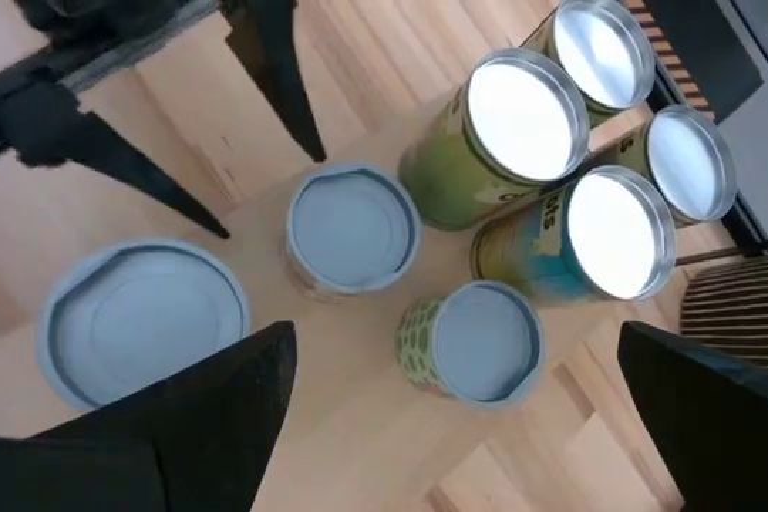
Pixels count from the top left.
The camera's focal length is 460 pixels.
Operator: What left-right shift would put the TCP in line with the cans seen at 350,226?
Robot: left: 4.5 centimeters
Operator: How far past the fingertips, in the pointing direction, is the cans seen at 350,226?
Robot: ~11.5 centimeters
